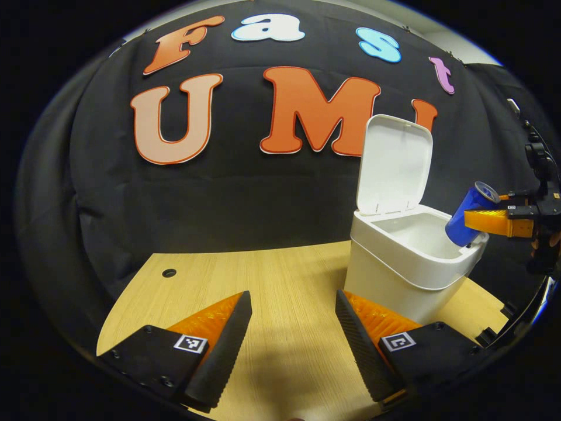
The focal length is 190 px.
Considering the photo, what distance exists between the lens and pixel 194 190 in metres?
0.519

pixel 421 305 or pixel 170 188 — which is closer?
pixel 421 305

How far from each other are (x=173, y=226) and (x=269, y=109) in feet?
1.676

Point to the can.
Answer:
[465, 205]

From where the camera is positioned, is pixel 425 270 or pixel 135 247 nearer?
pixel 425 270

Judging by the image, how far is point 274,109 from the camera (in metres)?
0.436

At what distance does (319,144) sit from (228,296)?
21.44 inches

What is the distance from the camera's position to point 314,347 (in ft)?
0.928

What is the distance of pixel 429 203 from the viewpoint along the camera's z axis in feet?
2.026

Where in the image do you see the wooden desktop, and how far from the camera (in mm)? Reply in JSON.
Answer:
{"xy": [244, 280], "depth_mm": 510}

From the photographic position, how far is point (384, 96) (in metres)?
0.440

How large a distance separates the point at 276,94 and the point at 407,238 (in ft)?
1.711

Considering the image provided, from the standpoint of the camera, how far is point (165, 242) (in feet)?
1.920

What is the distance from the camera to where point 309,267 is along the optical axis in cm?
56.6

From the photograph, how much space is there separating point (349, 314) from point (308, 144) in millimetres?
498

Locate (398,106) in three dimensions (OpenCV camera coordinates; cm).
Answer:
(40.1, -42.1, 45.9)

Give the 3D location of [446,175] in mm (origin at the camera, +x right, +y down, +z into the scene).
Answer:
(744, -188, 582)

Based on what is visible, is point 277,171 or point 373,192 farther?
point 277,171

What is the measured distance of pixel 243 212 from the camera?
1.890 feet

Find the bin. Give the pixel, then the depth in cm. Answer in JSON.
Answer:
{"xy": [402, 263], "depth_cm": 17.9}
